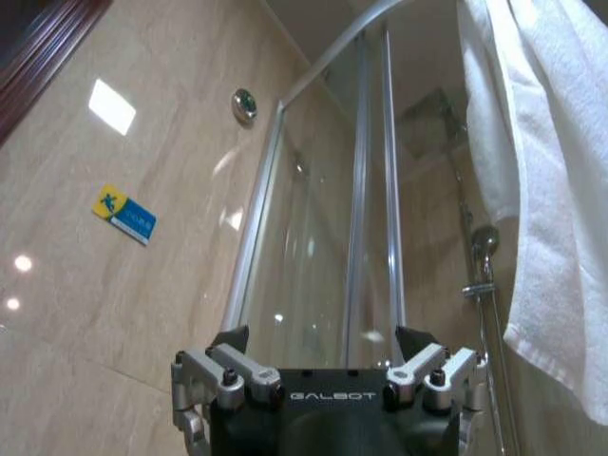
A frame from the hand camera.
1. Tell me if the point at (392, 187) is farther away than the point at (185, 207).
No
2. Is the point at (552, 66) nearer to the camera than the point at (283, 144), or the other way round?
The point at (552, 66)
3. Which one is more distant from the lens: the point at (19, 159) or the point at (396, 89)?
The point at (396, 89)
4. Please estimate how far the point at (283, 144) lies from the point at (19, 159).
27.1 inches
5. Tell me the distance from the camera to the point at (387, 285).
20.9 inches
6. Find the distance between the point at (396, 89) and the point at (552, 66).
24.8 inches
